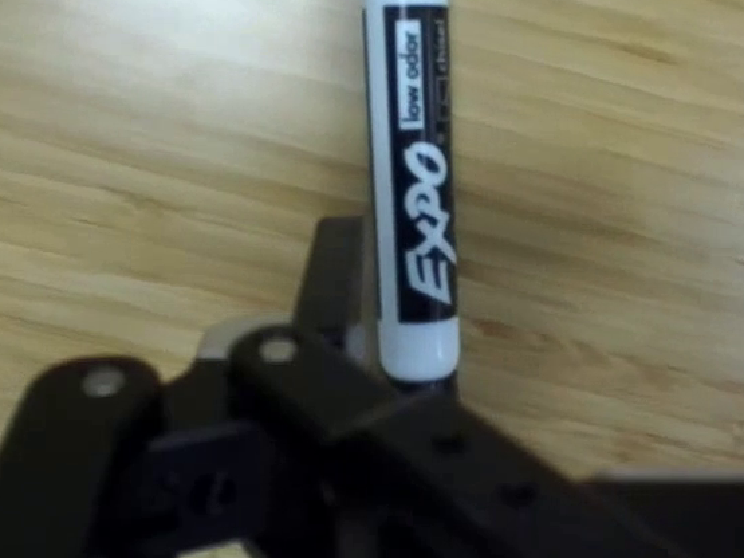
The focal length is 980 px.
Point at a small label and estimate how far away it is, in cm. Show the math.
Pixel: (420, 71)
Endpoints: (415, 7), (430, 320)
Size in pixels = sqrt((430 - 415)^2 + (320 - 7)^2) = 313 px
Physical size: about 5.8 cm
Distance = focal length * physical size / size in pixels = 980 * 5.8 / 313 = 18.2 cm
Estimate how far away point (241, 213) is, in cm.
20.4
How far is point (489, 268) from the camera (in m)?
0.21
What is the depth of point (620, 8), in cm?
20.7
